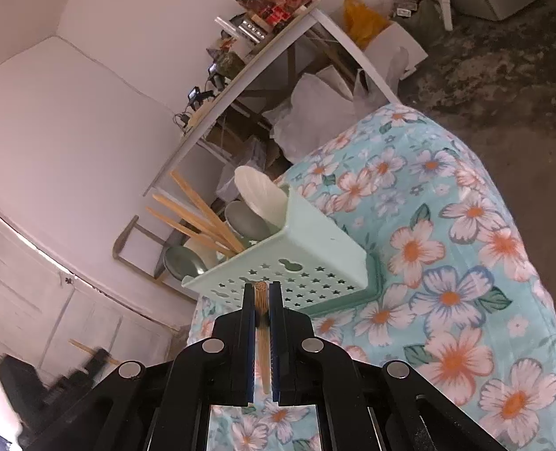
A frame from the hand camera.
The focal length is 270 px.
Q: Which is closest to the camera between the point at (x=382, y=55) and the basket at (x=303, y=257)?
A: the basket at (x=303, y=257)
Q: Tell me the distance from the viewpoint to the point at (x=206, y=181).
A: 7.6ft
Q: Estimate depth: the point at (x=41, y=246).
A: 4.2ft
